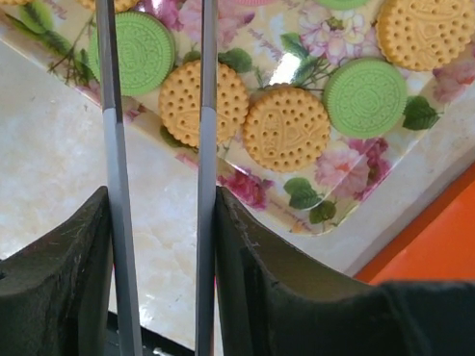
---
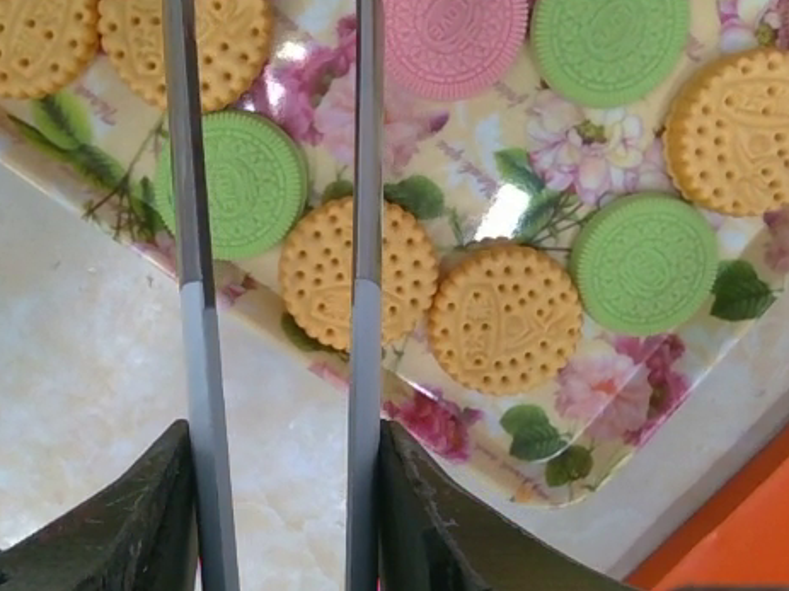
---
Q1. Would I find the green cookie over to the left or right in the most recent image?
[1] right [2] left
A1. 2

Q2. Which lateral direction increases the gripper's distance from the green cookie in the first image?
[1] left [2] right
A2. 2

